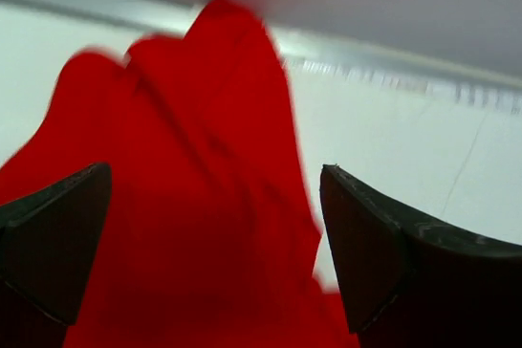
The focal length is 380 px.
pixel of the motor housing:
Not in the image.
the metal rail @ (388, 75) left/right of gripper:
Right.
